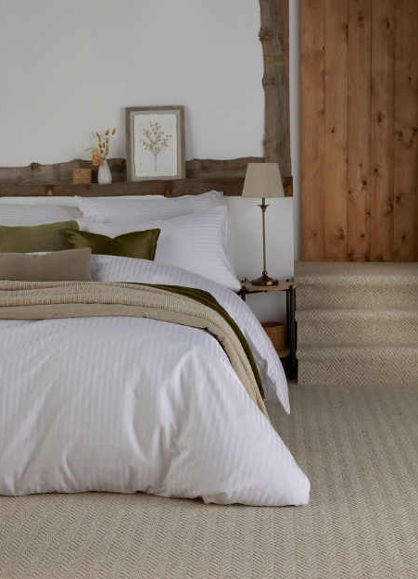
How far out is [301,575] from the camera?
1.81 metres

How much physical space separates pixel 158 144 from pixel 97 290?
1972 millimetres

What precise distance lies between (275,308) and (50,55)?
224cm

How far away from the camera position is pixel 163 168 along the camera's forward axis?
14.2 feet

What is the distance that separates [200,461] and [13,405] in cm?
67

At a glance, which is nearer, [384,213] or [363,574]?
[363,574]

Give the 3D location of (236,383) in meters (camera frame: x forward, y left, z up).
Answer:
(2.24, -0.10, -0.32)

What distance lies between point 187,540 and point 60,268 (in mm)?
1505

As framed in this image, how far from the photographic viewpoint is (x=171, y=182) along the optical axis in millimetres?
4309

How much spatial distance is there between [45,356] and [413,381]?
2.32 metres

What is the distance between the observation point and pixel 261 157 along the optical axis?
4.34 meters

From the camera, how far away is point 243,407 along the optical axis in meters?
2.17

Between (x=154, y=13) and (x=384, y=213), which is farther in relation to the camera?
(x=384, y=213)

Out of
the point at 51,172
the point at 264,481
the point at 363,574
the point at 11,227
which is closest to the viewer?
the point at 363,574

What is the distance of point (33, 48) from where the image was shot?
14.3ft

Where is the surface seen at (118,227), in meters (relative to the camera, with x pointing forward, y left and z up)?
(3.77, 0.52, 0.36)

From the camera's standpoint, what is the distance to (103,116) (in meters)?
4.37

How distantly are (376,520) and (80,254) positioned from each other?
70.3 inches

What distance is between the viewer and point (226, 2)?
4.25 metres

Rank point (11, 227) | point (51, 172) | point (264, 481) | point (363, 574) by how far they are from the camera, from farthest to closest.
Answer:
1. point (51, 172)
2. point (11, 227)
3. point (264, 481)
4. point (363, 574)

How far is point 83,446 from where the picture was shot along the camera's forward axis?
219 cm

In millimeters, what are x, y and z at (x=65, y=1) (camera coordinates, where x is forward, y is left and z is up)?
(4312, 941, 1888)

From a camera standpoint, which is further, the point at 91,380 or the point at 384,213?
the point at 384,213
